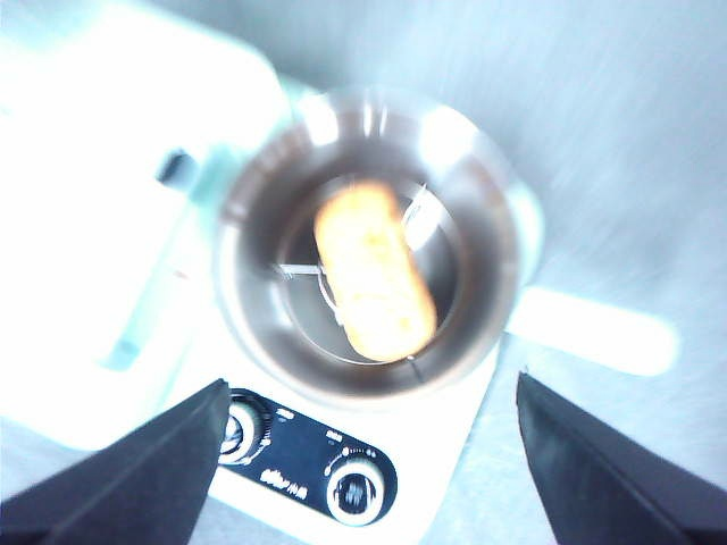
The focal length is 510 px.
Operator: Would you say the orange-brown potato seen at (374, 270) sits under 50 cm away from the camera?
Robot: Yep
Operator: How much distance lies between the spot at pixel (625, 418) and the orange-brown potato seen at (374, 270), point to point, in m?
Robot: 0.246
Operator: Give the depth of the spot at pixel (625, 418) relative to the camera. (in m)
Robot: 0.375
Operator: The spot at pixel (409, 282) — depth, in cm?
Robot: 25.4
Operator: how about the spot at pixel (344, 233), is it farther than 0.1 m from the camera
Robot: Yep
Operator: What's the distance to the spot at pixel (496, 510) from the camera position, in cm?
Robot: 36.9
